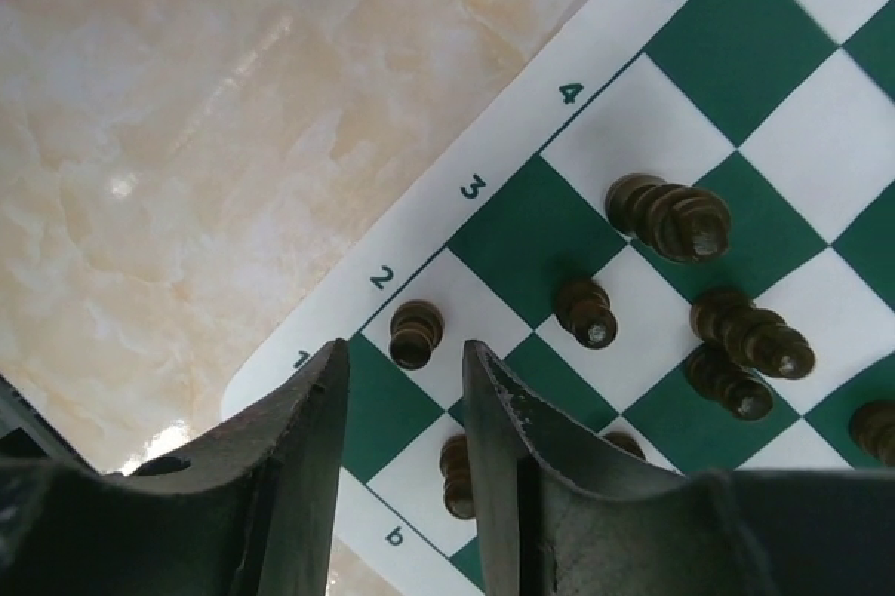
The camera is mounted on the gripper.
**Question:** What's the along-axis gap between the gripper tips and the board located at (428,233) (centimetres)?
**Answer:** Around 3.8 centimetres forward.

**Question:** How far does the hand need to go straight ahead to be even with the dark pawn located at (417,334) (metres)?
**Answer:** Looks like 0.005 metres.

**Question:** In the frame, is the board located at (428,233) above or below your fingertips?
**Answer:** The board located at (428,233) appears above the fingertips in the frame.

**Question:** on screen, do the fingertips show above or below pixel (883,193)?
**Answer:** The fingertips appear below pixel (883,193) in the camera image.

